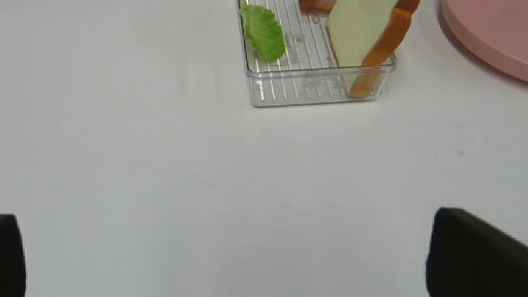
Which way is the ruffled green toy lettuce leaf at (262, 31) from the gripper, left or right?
Right
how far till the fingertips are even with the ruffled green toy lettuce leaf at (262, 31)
Approx. 40.6 centimetres
